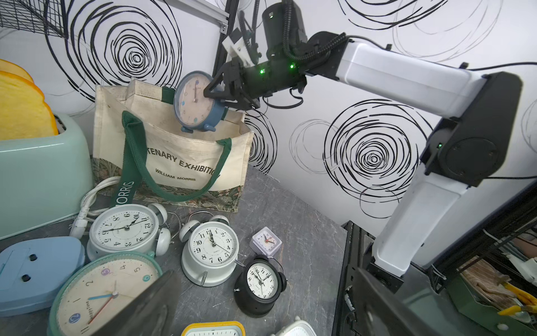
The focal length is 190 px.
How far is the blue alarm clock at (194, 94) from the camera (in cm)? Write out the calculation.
Physical size ≈ 13.7 cm
Opposite edges: (187, 74), (208, 130)
Apparent size = sqrt((208 - 187)^2 + (130 - 74)^2) = 60 px
Distance = focal length * physical size / apparent size = 190 * 13.7 / 60 = 43.4 cm
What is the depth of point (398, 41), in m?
0.510
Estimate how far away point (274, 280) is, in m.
0.386
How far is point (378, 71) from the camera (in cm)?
28.3
